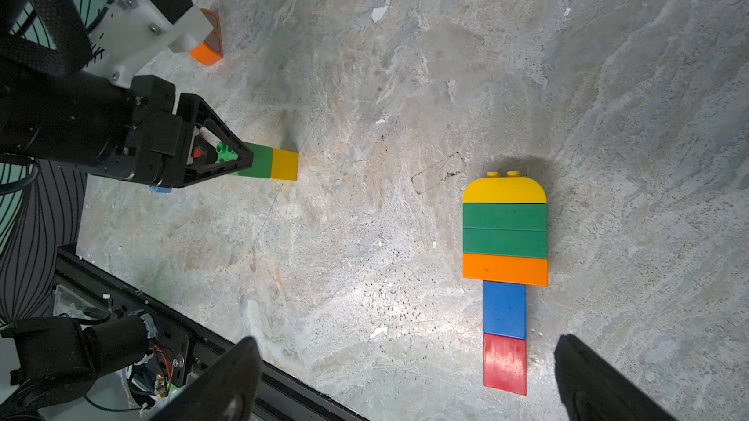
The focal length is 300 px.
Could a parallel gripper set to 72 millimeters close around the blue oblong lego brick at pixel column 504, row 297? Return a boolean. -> true
